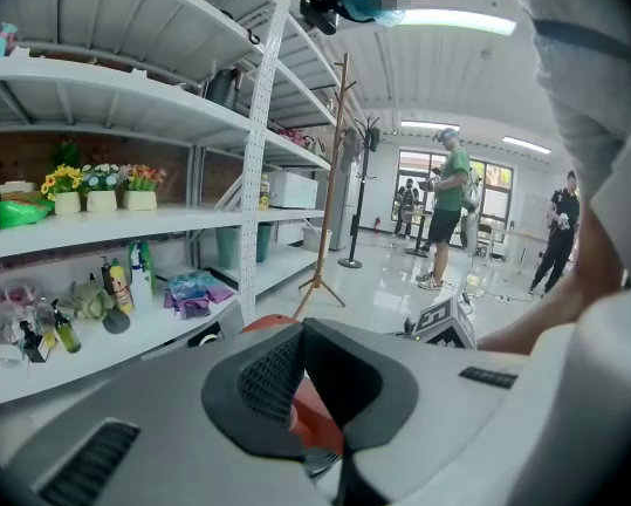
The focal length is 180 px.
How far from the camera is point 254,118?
63.4 cm

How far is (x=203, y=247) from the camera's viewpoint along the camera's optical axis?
118.1 cm

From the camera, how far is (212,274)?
1154 millimetres

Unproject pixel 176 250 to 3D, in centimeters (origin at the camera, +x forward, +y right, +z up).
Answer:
(101.6, -95.9, 0.6)

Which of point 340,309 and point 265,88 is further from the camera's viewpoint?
point 340,309

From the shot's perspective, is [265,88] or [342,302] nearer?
[265,88]

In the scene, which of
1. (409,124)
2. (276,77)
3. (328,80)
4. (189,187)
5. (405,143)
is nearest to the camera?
(276,77)

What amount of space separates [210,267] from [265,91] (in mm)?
1168

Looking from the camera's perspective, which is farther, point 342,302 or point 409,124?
point 409,124

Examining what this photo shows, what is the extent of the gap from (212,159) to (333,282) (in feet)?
4.713

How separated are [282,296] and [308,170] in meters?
1.248

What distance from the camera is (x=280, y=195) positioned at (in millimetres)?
1143

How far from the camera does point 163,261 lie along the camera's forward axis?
946 millimetres

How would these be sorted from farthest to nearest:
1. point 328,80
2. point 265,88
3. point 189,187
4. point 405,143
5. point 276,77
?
point 405,143 > point 328,80 > point 189,187 > point 276,77 > point 265,88

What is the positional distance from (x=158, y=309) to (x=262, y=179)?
0.861m

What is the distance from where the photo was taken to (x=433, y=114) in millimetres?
2565

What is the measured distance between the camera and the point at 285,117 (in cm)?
133.3

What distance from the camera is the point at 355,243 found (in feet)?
6.904

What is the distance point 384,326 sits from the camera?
3.596 ft

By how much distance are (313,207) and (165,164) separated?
3.871 feet

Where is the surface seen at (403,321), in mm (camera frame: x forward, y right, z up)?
(1162, 623, -491)

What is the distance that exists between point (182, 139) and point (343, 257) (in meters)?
2.136

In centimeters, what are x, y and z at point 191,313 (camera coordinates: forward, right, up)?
(64.5, -52.9, -27.0)
